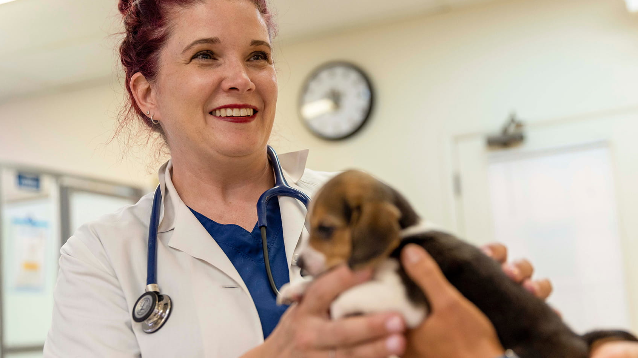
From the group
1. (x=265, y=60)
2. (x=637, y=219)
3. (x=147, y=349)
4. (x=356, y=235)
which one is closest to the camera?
(x=356, y=235)

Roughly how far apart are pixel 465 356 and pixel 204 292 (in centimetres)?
66

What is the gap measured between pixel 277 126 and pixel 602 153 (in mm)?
2588

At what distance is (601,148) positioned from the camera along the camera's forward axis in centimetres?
392

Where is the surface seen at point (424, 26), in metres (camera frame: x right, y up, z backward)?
(0.77, 1.11, -4.58)

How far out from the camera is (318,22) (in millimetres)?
4616

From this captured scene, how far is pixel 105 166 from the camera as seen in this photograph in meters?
5.76

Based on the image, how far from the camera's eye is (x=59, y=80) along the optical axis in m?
5.65

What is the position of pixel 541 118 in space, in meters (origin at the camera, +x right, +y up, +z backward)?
(1.46, 0.40, -4.13)

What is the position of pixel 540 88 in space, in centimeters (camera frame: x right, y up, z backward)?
(147, 60, -417)

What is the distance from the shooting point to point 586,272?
3816 millimetres

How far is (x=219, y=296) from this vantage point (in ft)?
4.28

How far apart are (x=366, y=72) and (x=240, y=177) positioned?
3.34 metres

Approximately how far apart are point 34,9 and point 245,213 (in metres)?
3.28

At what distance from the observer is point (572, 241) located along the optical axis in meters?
3.89

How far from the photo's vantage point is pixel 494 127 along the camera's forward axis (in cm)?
427

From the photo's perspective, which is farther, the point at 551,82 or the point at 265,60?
the point at 551,82

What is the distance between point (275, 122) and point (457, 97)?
4.25 feet

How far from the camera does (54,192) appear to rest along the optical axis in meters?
4.02

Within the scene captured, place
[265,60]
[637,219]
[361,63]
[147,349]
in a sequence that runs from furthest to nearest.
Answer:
[361,63] → [637,219] → [265,60] → [147,349]

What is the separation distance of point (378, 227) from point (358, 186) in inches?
3.6

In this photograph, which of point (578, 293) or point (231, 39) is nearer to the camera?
point (231, 39)

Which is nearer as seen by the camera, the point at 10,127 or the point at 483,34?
the point at 483,34
